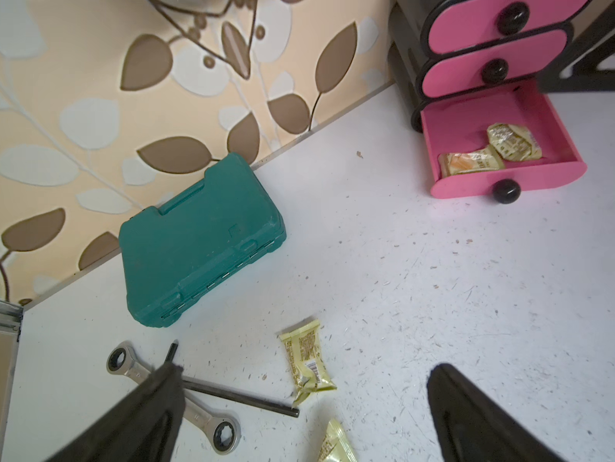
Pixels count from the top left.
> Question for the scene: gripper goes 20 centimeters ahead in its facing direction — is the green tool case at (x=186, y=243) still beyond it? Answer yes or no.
yes
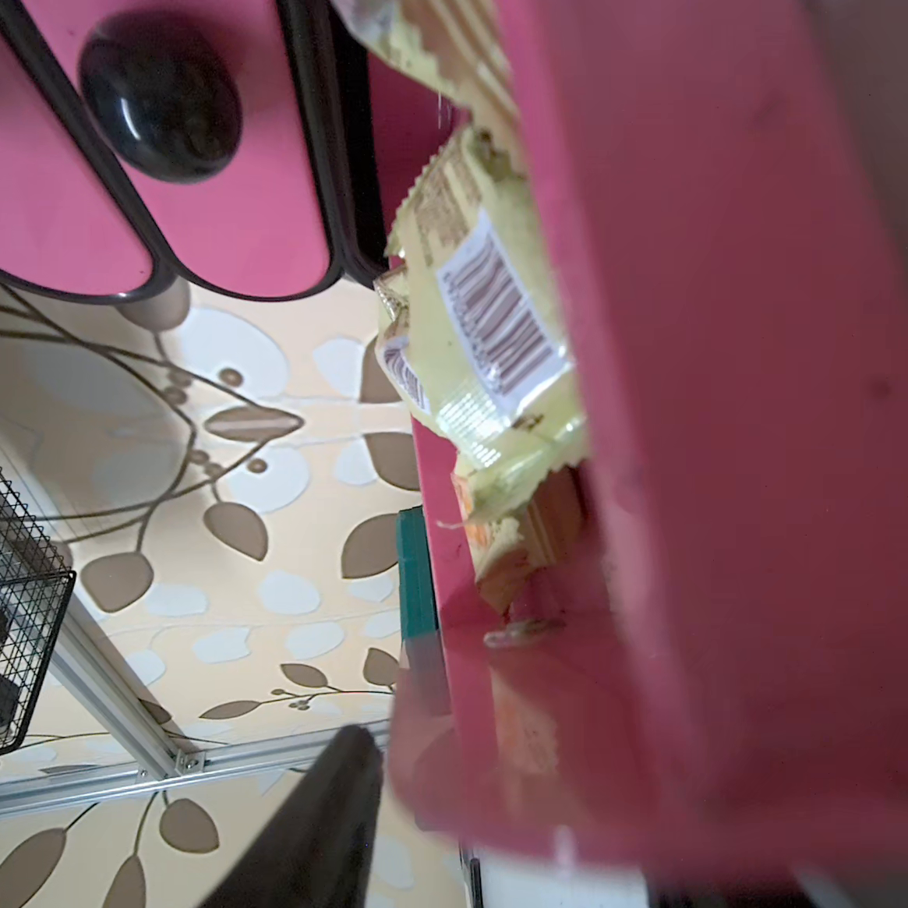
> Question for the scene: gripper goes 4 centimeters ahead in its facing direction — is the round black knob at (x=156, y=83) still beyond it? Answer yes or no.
yes
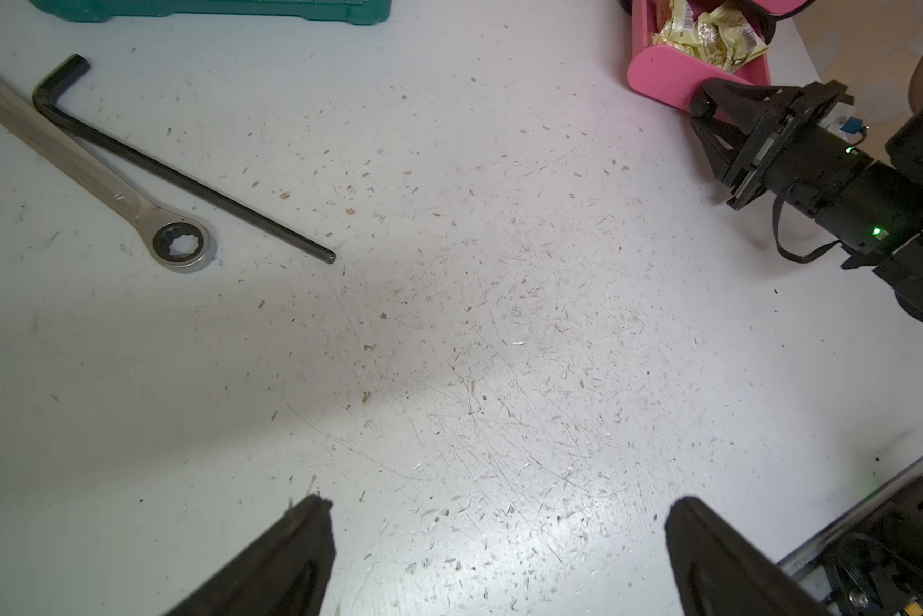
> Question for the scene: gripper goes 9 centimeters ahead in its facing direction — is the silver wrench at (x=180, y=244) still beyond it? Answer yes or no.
yes
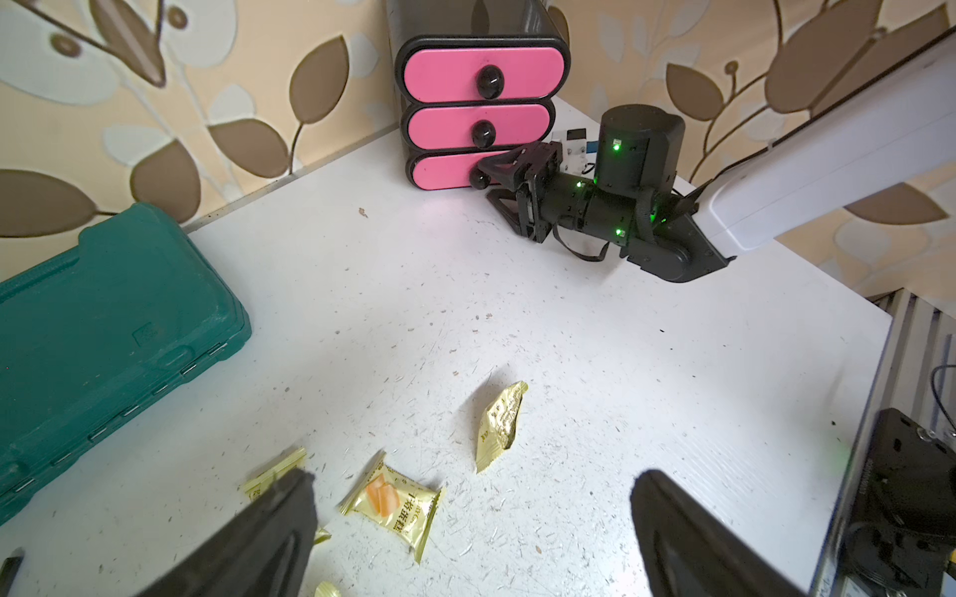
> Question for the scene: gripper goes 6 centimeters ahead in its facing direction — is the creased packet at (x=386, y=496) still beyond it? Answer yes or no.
yes
